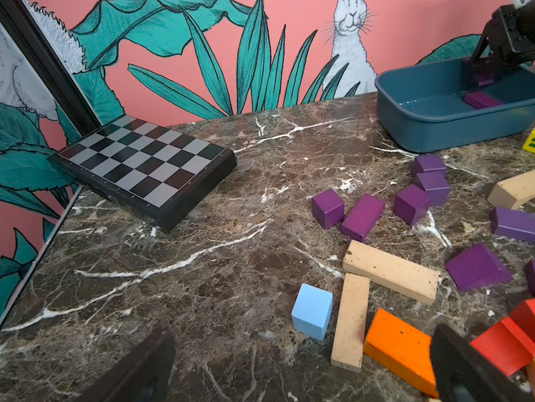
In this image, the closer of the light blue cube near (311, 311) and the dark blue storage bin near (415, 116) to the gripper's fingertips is the light blue cube.
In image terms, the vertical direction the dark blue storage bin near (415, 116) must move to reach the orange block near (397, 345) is down.
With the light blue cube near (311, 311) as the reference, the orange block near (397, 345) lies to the right in the picture.
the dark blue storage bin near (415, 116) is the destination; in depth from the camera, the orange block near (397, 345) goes farther
